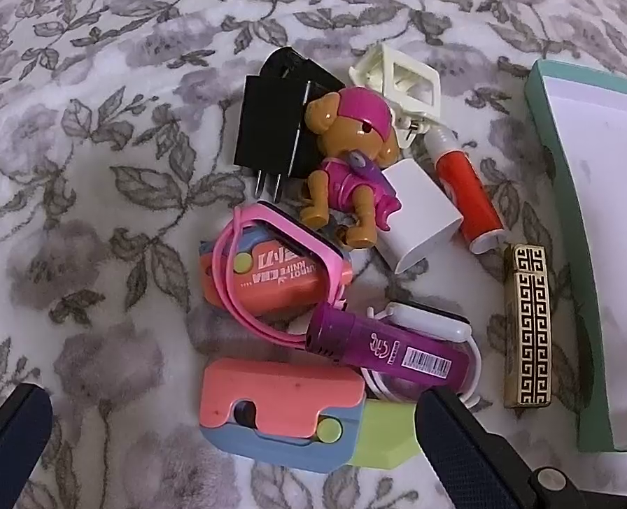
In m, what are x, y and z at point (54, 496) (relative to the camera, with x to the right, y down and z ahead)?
(-0.128, 0.127, 0.167)

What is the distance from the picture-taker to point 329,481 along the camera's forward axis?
0.571ft

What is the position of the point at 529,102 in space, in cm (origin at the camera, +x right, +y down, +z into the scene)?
(14.9, -10.0, 25.1)

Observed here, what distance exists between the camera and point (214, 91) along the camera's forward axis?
0.879 ft

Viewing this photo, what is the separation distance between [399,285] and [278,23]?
215mm

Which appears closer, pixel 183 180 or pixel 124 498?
pixel 124 498

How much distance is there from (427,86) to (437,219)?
0.094m

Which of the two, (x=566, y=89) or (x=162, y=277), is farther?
(x=566, y=89)

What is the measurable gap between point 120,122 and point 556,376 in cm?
30.7

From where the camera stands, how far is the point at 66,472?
172mm

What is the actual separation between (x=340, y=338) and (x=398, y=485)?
0.255 feet

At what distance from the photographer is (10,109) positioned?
278 millimetres

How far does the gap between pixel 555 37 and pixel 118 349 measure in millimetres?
392

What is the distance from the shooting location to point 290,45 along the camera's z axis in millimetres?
283

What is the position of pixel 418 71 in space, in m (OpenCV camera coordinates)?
(0.064, -0.104, 0.228)

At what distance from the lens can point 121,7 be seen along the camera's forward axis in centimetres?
32.6

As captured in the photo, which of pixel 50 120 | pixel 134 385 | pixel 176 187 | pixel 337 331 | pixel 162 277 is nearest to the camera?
pixel 337 331

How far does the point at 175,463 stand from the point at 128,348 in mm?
64

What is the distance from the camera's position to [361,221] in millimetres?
172

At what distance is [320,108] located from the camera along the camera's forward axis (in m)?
0.189

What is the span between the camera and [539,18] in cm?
29.3

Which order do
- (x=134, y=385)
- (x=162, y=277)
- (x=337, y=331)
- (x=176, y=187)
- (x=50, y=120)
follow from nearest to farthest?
(x=337, y=331) → (x=134, y=385) → (x=162, y=277) → (x=176, y=187) → (x=50, y=120)

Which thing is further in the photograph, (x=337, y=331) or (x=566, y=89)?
(x=566, y=89)
